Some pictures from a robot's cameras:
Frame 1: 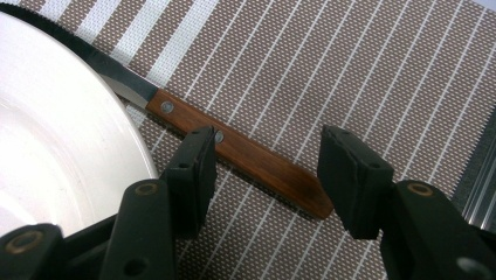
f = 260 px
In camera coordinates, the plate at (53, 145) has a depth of 0.101 meters.
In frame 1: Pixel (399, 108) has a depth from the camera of 0.132 meters.
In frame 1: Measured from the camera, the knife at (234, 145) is 0.118 meters away.
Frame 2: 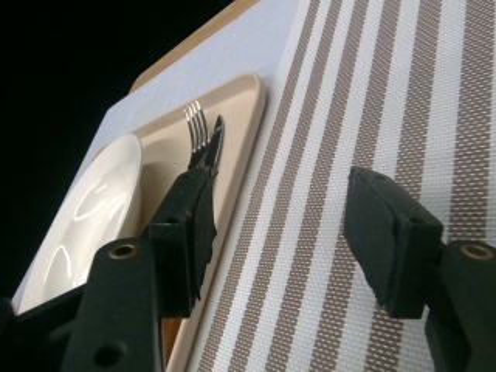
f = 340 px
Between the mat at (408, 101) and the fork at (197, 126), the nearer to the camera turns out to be the mat.
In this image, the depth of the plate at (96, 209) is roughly 0.374 meters.
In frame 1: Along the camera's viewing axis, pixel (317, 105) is 0.131 meters out.
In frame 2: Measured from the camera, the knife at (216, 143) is 0.259 meters away.
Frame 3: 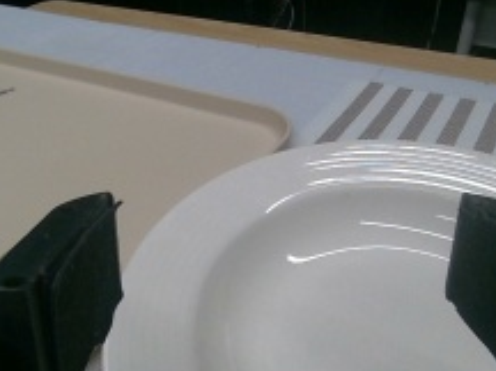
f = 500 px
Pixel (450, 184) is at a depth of 0.232 meters.
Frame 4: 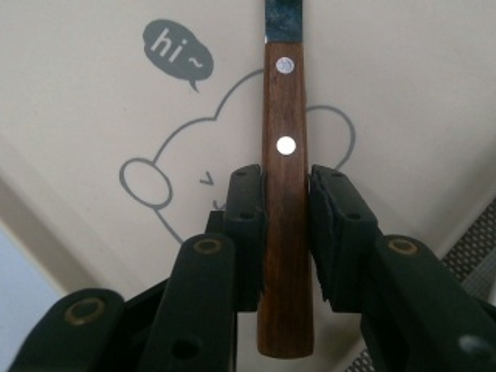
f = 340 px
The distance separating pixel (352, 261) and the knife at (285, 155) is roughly 0.035 meters.
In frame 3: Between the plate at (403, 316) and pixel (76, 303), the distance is 0.155 meters.
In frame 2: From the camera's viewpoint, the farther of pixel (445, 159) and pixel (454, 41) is pixel (454, 41).
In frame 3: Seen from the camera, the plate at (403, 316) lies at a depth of 0.199 meters.
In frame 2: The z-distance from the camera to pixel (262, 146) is 0.222 meters.
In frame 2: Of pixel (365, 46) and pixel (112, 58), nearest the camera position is pixel (365, 46).
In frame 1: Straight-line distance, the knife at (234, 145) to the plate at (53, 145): 0.074 meters.
